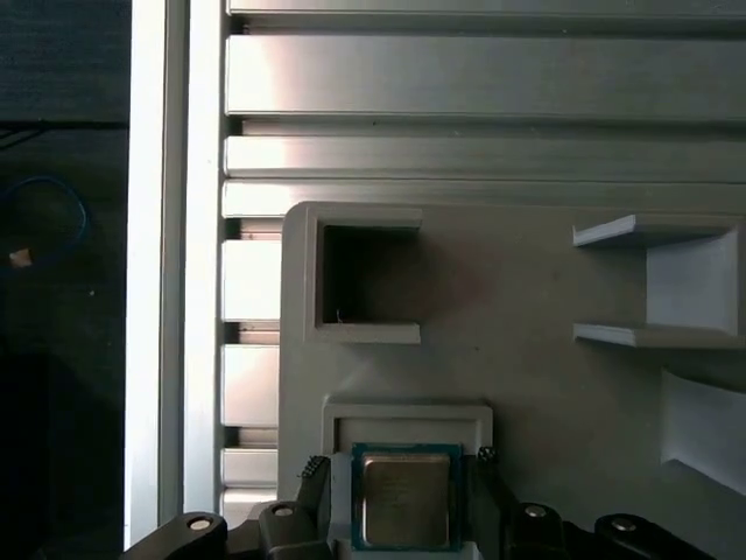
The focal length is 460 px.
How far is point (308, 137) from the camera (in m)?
0.179
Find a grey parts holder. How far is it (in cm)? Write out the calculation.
Location: (692, 253)
Edge pixels: (659, 215), (659, 348)
Size in the image = 348 - 215 = 133 px
Real size ≈ 3.8 cm
Distance = focal length × real size / size in the image = 460 × 3.8 / 133 = 13.1 cm
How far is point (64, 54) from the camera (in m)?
1.057
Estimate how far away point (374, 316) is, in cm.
17.0
